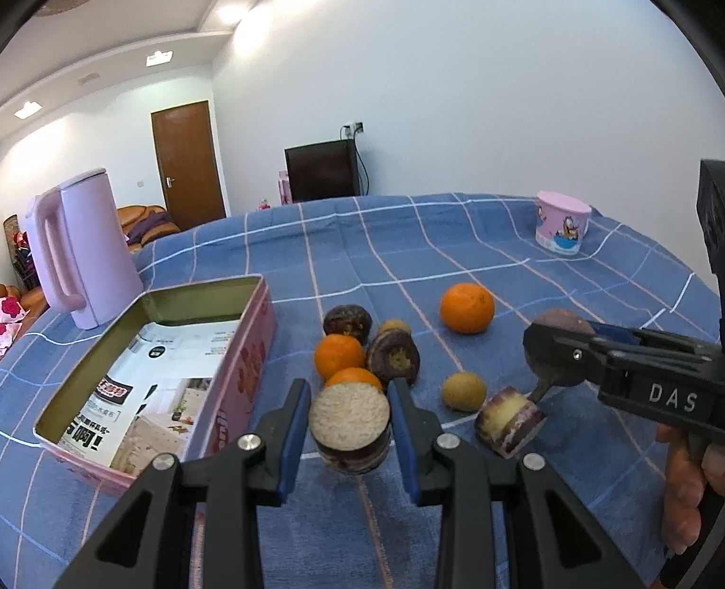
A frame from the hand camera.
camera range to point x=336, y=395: 116 mm
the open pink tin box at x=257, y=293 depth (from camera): 219 mm
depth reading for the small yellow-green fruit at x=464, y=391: 156 mm
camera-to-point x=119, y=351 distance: 200 mm
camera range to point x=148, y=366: 206 mm
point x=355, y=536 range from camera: 99 mm
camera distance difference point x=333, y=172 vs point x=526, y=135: 788 mm
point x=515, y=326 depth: 233 mm
